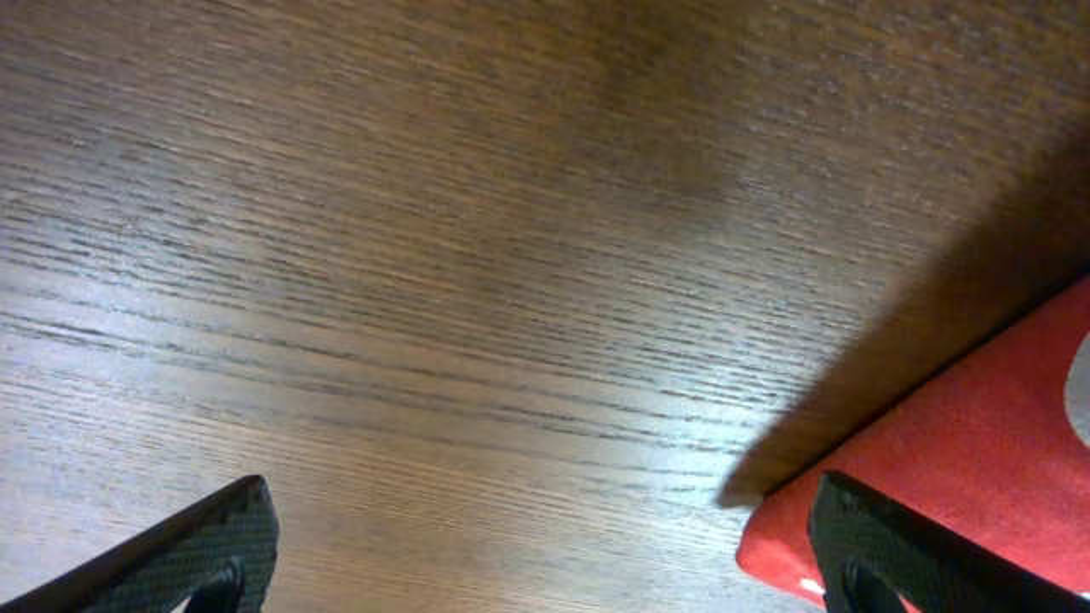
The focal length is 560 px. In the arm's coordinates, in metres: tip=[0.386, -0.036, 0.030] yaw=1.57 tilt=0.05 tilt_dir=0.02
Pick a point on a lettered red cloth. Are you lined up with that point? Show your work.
Lettered red cloth: at (975, 452)
Where the gripper would land: (543, 369)
Error right in the image: about 0.096 m
Error up in the image: about -0.010 m
Image right, in the arm's axes = (cos(yaw), sin(yaw)) = (cos(1.57), sin(1.57)) = (0.001, 1.000)
Image up, in the arm's axes = (-sin(yaw), cos(yaw)) = (-1.000, 0.001)
Move = error right * image right + error up * image up = 0.096 * (0.001, 1.000) + (-0.010) * (-1.000, 0.001) = (0.010, 0.096) m
New position = tip + move = (0.386, -0.036) + (0.010, 0.096) = (0.396, 0.060) m
Distance to move = sqrt(0.010^2 + 0.096^2) = 0.097 m
Lined up (within 0.02 m)? 0.097 >= 0.02, so no
